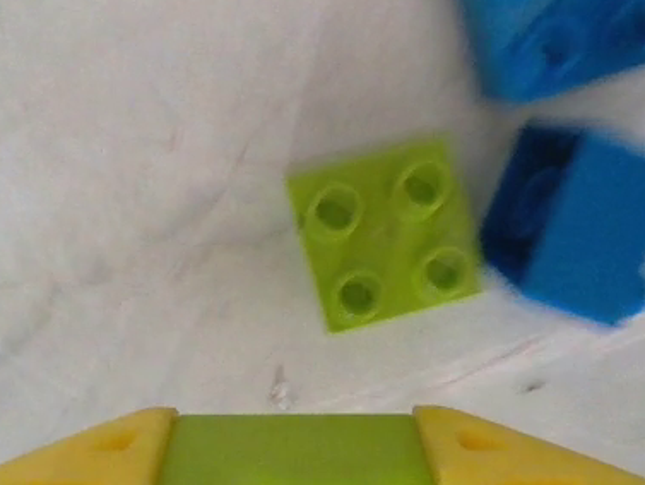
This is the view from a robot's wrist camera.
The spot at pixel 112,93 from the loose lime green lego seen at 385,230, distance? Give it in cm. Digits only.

6.3

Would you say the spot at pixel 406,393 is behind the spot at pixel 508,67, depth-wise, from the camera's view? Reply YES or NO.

YES

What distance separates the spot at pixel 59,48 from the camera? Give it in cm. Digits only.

13.3

